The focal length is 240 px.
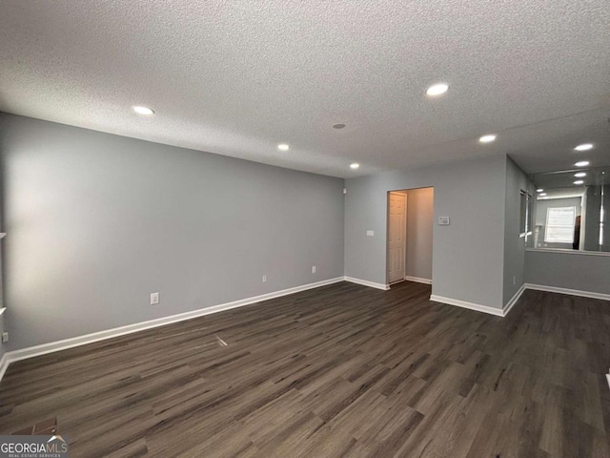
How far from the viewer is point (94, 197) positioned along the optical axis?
292cm

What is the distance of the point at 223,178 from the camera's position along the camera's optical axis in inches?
157

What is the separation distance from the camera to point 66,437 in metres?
1.65

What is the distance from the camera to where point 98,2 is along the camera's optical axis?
1.21 meters

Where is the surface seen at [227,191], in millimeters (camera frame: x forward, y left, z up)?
(4043, 1297, 629)

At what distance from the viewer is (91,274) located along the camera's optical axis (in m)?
2.92

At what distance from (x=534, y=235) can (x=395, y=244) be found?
3201 mm

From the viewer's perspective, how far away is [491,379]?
2.29 metres

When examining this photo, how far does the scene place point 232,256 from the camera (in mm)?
4121

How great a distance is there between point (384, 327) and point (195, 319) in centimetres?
278

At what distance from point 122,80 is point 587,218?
7.98 metres

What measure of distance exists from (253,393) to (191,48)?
8.63 feet

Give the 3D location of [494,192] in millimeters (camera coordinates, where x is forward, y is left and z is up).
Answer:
(3844, -3003, 582)

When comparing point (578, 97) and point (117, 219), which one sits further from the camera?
point (117, 219)

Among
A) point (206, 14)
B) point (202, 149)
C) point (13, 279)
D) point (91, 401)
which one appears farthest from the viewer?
point (202, 149)

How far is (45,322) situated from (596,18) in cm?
507

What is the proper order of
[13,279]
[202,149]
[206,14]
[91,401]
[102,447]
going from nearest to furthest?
[206,14] → [102,447] → [91,401] → [13,279] → [202,149]

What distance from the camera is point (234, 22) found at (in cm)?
132

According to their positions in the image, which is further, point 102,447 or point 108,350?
point 108,350

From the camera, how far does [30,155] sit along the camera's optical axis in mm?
2572

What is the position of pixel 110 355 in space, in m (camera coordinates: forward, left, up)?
(2.67, 2.15, -1.39)

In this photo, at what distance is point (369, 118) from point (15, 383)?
417cm

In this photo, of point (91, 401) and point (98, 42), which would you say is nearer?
point (98, 42)
